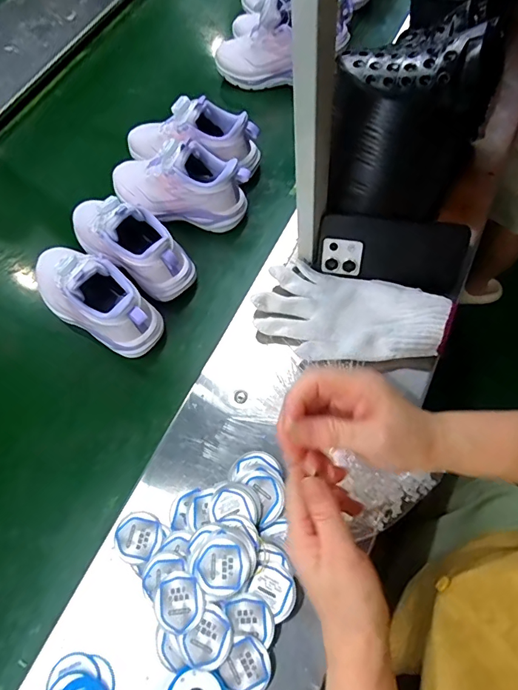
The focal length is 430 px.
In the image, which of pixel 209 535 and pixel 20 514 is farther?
pixel 20 514

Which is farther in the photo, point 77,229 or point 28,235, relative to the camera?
point 28,235

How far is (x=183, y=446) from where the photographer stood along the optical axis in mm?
461

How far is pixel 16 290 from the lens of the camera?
0.610m

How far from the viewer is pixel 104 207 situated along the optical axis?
0.521 meters

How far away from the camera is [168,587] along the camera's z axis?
0.394m

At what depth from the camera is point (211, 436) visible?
0.463m

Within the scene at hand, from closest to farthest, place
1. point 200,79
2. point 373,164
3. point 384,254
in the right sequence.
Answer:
point 373,164, point 384,254, point 200,79

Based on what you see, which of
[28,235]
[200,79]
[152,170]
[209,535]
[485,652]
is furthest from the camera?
[200,79]

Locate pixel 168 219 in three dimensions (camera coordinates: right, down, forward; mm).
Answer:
(-130, -180, 618)

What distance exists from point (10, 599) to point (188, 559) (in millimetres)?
193

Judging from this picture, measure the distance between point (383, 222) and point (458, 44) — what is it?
0.167 meters

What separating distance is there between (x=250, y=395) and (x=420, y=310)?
0.674 ft

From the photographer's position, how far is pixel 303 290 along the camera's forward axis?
0.510 m

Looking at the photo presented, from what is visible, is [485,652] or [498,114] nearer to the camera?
[485,652]

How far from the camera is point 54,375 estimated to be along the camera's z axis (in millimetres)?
537

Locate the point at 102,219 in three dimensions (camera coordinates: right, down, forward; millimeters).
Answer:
(-187, -151, 517)

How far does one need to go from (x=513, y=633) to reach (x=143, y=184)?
0.614 metres

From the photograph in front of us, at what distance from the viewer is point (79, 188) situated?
0.671 metres

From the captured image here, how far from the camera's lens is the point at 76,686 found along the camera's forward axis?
0.369 meters

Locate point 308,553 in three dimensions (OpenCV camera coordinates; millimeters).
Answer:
(34, 142, 295)

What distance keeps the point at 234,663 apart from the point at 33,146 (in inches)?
30.45

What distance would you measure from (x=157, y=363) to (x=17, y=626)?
0.298 meters
